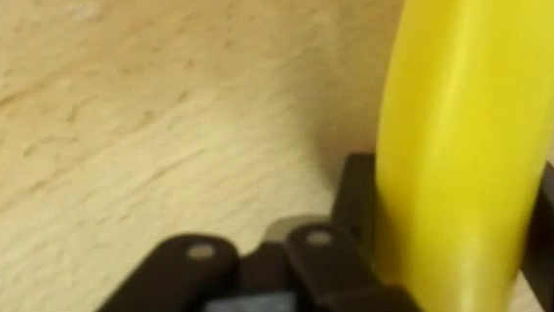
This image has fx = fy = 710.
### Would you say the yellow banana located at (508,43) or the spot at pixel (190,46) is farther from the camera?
the spot at pixel (190,46)

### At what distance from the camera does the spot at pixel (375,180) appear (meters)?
approximately 0.152 meters

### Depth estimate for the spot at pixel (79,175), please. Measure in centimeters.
approximately 16.8 centimeters

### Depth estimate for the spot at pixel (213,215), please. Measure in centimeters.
approximately 17.1 centimeters

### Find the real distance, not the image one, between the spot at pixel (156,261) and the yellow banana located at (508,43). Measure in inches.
approximately 2.8 inches

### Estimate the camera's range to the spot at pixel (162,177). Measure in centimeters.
approximately 16.8 centimeters

